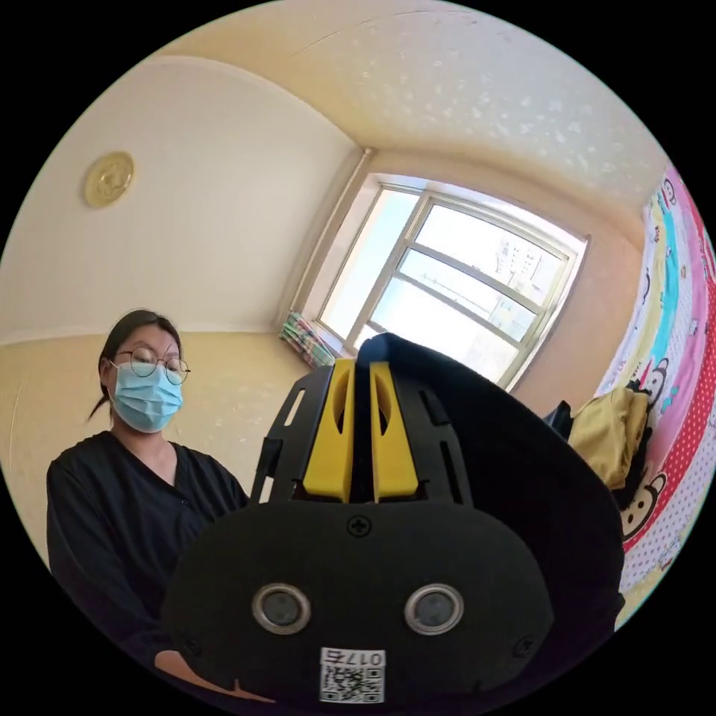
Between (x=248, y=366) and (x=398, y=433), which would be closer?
(x=398, y=433)

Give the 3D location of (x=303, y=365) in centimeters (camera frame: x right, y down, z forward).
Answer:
(-52.8, -2.1, 213.4)

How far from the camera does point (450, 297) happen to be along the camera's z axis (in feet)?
5.16

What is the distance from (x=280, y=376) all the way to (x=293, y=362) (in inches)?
10.88

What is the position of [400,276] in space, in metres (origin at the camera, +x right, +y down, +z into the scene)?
(0.430, -0.852, 1.816)

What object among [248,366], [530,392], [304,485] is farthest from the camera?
[248,366]

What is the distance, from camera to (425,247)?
1.62 meters

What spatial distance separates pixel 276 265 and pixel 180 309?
3.544 feet

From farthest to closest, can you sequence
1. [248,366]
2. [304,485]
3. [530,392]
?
[248,366] → [530,392] → [304,485]

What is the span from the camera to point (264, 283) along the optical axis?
6.594 ft

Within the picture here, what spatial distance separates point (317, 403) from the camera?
88 millimetres

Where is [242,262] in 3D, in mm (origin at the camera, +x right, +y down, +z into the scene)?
(-1090, -1019, 1701)

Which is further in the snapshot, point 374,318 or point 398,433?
point 374,318

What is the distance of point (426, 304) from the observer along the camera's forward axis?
1712 mm

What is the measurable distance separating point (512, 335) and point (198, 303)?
2.75 meters

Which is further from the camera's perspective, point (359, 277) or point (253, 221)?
point (359, 277)

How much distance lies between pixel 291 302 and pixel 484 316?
1.98m

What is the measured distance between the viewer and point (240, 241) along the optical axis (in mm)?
1555

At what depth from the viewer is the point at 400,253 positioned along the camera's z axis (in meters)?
1.78

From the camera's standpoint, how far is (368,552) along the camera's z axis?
0.128 ft

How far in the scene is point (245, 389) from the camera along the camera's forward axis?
1555mm

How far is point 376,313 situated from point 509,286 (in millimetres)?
1242

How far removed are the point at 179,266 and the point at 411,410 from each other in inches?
85.32
